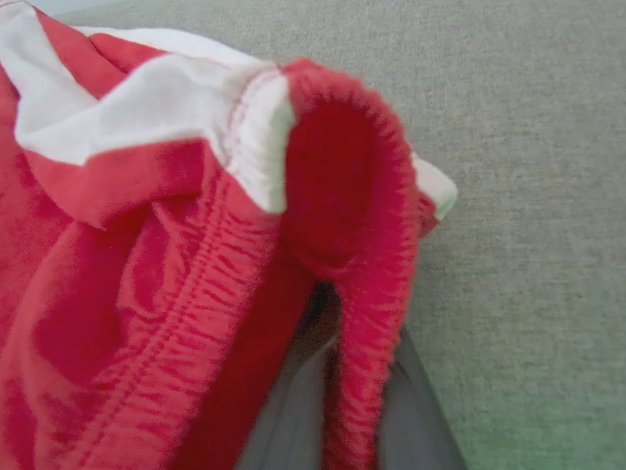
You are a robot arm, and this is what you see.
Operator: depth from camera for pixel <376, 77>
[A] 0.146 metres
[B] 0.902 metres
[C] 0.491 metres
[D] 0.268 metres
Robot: [A] 0.146 metres
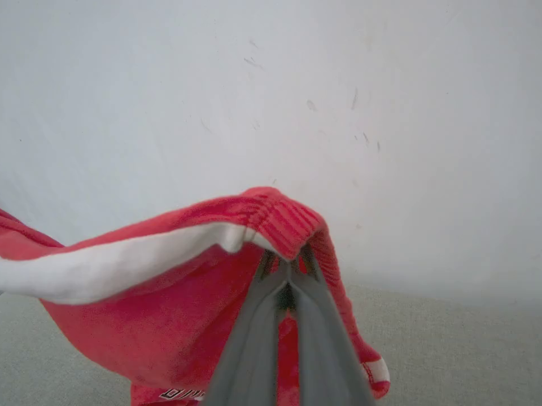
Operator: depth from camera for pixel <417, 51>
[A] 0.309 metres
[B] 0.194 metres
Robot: [A] 0.309 metres
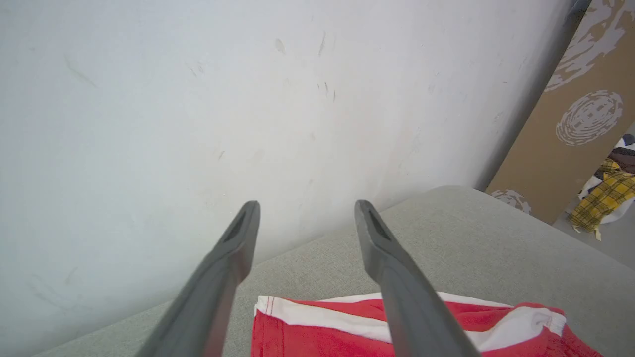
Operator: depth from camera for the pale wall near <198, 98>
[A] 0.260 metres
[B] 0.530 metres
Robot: [A] 0.260 metres
